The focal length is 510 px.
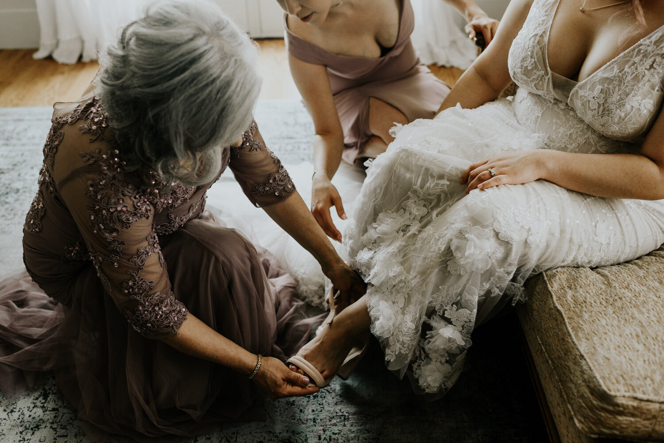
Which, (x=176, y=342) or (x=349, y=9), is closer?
(x=176, y=342)

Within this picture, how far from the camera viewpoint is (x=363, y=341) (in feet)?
4.70

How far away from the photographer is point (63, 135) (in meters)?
0.98

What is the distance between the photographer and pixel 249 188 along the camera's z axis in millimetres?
1360

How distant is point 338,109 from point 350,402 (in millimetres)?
1125

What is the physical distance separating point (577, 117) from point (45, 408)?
62.8 inches

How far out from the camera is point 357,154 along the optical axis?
1.98 metres

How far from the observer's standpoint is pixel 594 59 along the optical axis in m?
1.19

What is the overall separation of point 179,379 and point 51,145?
2.12 ft

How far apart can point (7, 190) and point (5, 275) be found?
64 cm

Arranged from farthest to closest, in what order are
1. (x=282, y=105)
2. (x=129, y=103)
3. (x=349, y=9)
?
1. (x=282, y=105)
2. (x=349, y=9)
3. (x=129, y=103)

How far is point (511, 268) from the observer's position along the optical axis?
113 centimetres

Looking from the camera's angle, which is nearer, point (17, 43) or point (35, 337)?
point (35, 337)

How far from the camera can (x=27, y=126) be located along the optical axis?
8.51 feet

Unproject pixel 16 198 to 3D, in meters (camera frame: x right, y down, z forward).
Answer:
(-1.30, -0.09, 2.10)

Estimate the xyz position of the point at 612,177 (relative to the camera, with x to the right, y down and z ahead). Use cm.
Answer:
(64, -10, 117)

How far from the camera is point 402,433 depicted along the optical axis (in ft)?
4.29

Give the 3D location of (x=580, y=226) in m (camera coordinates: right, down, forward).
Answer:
(0.57, 0.01, 1.16)

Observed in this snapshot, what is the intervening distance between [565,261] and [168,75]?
0.93 metres

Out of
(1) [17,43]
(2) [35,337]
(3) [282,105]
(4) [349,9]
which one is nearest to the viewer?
(2) [35,337]

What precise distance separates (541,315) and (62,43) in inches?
132

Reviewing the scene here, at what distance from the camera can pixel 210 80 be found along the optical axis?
84 cm

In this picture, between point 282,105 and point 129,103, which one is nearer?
point 129,103
